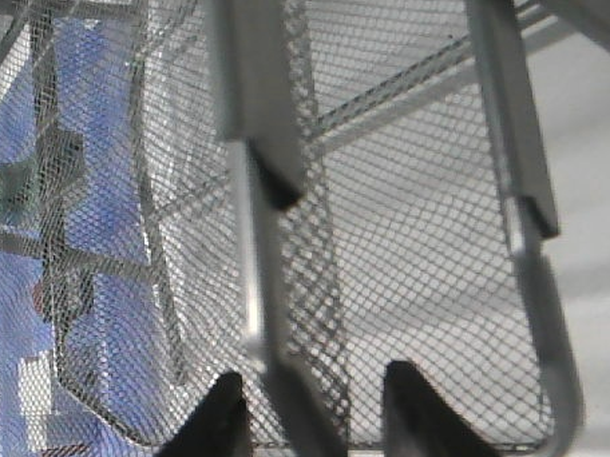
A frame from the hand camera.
the spot at pixel [488, 116] camera depth - 126 millimetres.
the spot at pixel [491, 14] compared to the spot at pixel [304, 246], nearer - The spot at pixel [304, 246].
lens-to-spot at pixel [566, 422] distance - 134 millimetres.
the spot at pixel [539, 27] distance from viewpoint - 200 millimetres.
